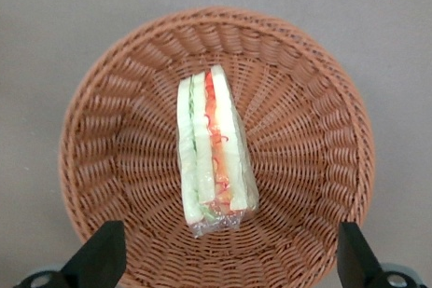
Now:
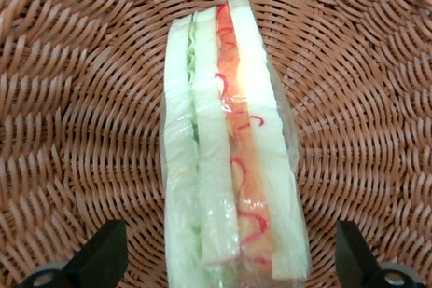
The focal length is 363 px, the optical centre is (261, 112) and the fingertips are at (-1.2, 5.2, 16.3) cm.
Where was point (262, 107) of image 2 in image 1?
[228, 131]
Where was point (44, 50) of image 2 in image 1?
[108, 102]
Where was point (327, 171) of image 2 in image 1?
[276, 165]
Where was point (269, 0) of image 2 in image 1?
[236, 64]
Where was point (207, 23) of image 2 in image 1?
[200, 84]
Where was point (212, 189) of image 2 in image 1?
[202, 172]
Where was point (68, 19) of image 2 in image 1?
[121, 83]
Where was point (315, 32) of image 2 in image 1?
[265, 82]
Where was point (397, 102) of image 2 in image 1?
[319, 121]
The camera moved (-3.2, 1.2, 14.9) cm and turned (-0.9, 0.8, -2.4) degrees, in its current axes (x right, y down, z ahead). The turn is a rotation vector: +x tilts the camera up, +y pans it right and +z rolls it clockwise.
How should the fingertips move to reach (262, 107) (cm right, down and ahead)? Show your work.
Match in image 1: (228, 131)
Lens distortion: small
Without the rotation = (228, 131) rotated by (0.9, -0.8, 2.4) degrees = (222, 124)
Disparity in x = 222 − 262 = -40 px
Pixels from centre = 222 − 261 = -39 px
Depth = (focal length × move right − pixels from centre × move ahead) ÷ disparity = (363 × (-3.2) − (-39) × 14.9) ÷ (-40) = (-1161.6 − (-581.1)) ÷ (-40) = -580.5 ÷ (-40) = 14.5 cm
Right of the camera = (x − centre x) × depth ÷ focal length = (262 − 261) × 14.5 ÷ 363 = 0.0 cm
Down from the camera = (y − centre y) × depth ÷ focal length = (107 − 112) × 14.5 ÷ 363 = -0.2 cm
From the fingertips = (right, down, depth) − fingertips = (0.0, -0.2, 14.5) − (-1.2, 5.2, 16.3) = (1.2, -5.4, -1.8) cm
Between the fingers? no
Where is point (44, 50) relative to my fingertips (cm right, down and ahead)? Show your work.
Match in image 1: (108, 102)
Lens distortion: small
Without the rotation = (108, 102) rotated by (0.9, -0.8, 2.4) degrees = (103, 90)
Disparity in x = 103 − 44 = 59 px
Pixels from centre = 103 − 261 = -158 px
Depth = (focal length × move right − pixels from centre × move ahead) ÷ disparity = (363 × (-3.2) − (-158) × 14.9) ÷ 59 = (-1161.6 − (-2354.2)) ÷ 59 = 1192.6 ÷ 59 = 20.2 cm
Right of the camera = (x − centre x) × depth ÷ focal length = (44 − 261) × 20.2 ÷ 363 = -12.1 cm
Down from the camera = (y − centre y) × depth ÷ focal length = (50 − 112) × 20.2 ÷ 363 = -3.5 cm
From the fingertips = (right, down, depth) − fingertips = (-12.1, -3.5, 20.2) − (-1.2, 5.2, 16.3) = (-10.9, -8.7, 3.9) cm
Between the fingers? no
